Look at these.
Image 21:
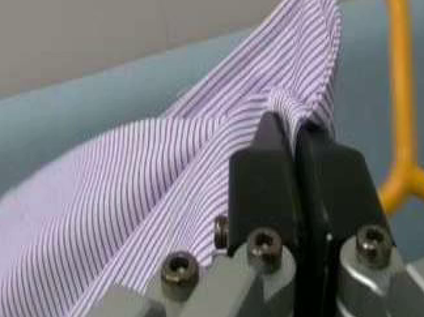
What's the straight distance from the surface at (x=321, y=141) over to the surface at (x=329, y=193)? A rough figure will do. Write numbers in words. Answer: two centimetres
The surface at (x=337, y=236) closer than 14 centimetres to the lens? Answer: yes
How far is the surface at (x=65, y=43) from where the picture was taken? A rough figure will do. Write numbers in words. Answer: sixty-five centimetres
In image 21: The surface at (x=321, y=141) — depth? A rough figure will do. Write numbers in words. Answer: thirteen centimetres
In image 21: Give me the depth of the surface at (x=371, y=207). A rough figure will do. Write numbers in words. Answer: eleven centimetres
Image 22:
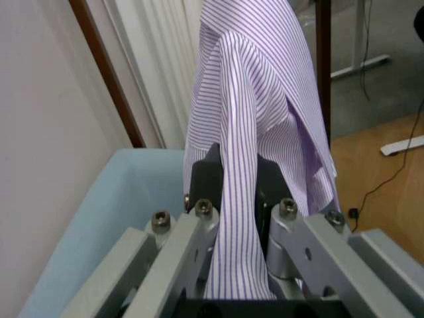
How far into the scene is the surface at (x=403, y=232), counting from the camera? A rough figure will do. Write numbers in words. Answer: ninety-nine centimetres
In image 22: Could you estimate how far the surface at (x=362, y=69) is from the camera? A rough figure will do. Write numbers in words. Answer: one hundred ninety-four centimetres
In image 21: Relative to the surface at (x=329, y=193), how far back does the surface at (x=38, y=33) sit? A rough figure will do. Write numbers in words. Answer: fifty-three centimetres
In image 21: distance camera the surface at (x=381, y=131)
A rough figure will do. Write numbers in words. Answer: sixty-one centimetres
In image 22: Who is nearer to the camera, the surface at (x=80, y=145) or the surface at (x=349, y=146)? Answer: the surface at (x=80, y=145)
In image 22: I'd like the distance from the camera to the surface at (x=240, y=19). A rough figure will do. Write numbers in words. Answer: fourteen centimetres
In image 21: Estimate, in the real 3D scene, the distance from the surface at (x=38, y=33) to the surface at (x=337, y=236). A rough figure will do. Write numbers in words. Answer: sixty-three centimetres
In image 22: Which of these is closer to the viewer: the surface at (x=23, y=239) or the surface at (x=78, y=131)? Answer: the surface at (x=23, y=239)
